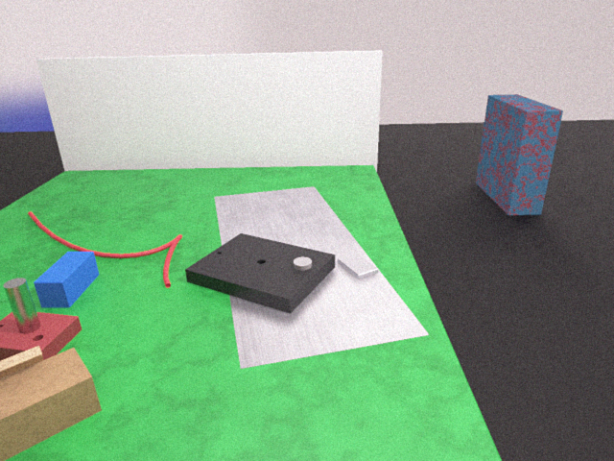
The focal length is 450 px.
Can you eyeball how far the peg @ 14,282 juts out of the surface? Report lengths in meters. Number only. 0.056
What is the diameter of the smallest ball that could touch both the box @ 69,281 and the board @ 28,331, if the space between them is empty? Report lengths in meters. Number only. 0.030
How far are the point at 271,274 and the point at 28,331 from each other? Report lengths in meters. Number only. 0.269
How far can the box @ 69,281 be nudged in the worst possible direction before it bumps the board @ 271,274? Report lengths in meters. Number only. 0.126
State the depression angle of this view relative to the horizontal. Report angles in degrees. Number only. 25
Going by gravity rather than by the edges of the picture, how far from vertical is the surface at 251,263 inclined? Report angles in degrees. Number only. 90
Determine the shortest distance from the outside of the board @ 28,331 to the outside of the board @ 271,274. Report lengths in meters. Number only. 0.135
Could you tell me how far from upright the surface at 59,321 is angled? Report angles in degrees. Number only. 90
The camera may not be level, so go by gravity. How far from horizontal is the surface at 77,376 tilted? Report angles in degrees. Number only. 1
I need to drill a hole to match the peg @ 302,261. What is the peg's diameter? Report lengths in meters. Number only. 0.024
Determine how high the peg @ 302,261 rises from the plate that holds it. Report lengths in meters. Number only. 0.006
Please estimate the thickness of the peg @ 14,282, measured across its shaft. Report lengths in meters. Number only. 0.020
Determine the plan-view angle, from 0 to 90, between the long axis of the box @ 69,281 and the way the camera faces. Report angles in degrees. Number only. 3
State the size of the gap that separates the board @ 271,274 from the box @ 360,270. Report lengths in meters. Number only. 0.008
